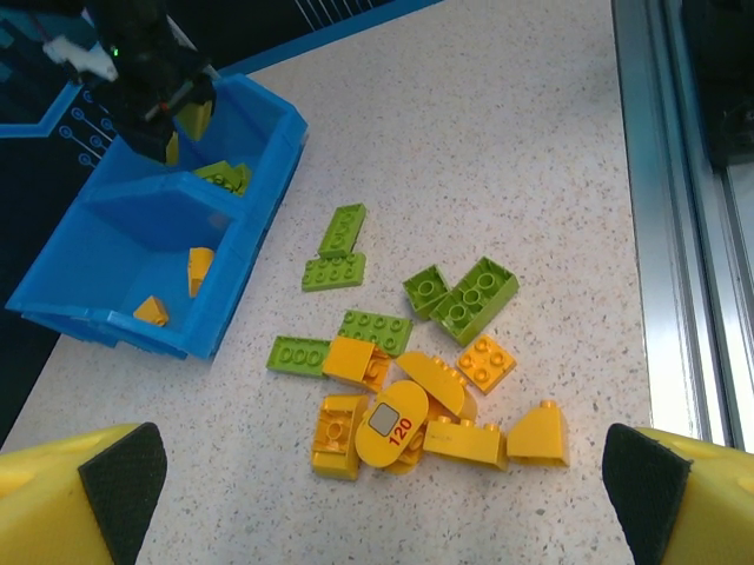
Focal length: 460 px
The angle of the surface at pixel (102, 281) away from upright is 3°.
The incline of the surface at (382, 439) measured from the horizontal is 1°.
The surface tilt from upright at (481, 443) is 85°.
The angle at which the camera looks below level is 49°.
